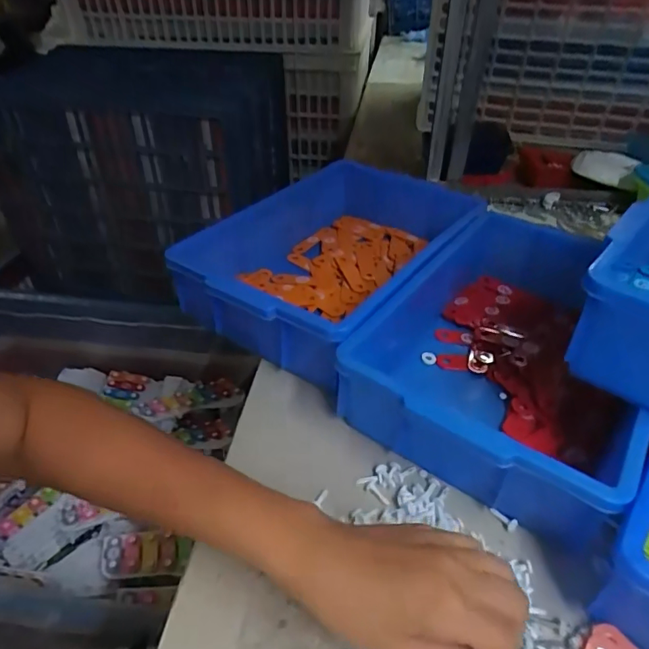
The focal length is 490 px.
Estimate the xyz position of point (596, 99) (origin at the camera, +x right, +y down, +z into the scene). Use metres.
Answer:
(0.594, -0.491, 1.077)

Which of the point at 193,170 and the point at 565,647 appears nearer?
the point at 565,647

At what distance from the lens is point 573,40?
1.025m

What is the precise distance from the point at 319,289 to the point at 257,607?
1.319 ft

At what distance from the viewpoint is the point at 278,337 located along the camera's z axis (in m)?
0.506

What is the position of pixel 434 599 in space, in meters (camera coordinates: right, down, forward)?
(0.063, 0.156, 0.280)

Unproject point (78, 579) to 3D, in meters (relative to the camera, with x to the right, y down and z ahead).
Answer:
(-0.390, 0.405, 0.782)

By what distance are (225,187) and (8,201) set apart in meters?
0.524

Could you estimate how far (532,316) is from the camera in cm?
62.1

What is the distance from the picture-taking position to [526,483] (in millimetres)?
364

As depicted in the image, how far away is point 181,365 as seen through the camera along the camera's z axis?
1158 millimetres

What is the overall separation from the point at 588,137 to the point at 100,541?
1315mm

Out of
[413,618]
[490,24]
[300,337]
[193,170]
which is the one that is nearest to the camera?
[413,618]

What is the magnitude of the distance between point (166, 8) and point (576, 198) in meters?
0.958

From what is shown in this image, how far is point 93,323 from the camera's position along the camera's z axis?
111.8 centimetres

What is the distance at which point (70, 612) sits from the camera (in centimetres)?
62.1

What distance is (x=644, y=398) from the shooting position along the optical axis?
0.384 m

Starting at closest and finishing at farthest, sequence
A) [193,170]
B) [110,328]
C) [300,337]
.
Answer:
1. [300,337]
2. [193,170]
3. [110,328]

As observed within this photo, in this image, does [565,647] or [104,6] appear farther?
[104,6]

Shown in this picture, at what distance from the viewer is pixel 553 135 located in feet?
3.802

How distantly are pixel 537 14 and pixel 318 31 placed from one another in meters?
0.490

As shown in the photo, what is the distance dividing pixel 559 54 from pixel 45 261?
1.241 metres

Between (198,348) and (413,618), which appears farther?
(198,348)
